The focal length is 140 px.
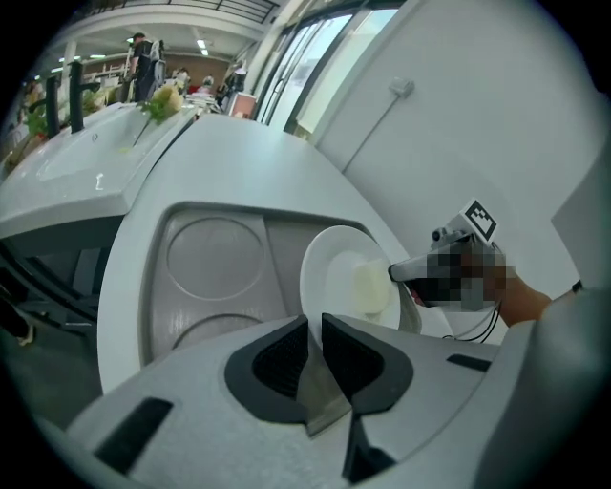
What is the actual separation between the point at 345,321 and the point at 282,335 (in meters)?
0.043

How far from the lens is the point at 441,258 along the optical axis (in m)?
0.133

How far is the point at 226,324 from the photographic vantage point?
0.105 m

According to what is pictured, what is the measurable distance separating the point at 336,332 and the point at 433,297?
0.171 metres

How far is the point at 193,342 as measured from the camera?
0.092 m

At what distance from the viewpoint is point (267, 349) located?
0.060 m

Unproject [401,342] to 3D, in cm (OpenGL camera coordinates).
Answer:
(4.7, -5.0, -5.7)

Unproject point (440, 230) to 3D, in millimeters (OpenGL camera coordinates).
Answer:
(228, 22, -196)

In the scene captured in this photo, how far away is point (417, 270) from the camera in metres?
0.153

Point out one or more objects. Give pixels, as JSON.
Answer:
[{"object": "plate", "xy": [334, 277]}]

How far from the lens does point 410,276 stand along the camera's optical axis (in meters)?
0.162

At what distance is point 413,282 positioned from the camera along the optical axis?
6.72 inches

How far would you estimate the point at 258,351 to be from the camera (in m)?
0.056
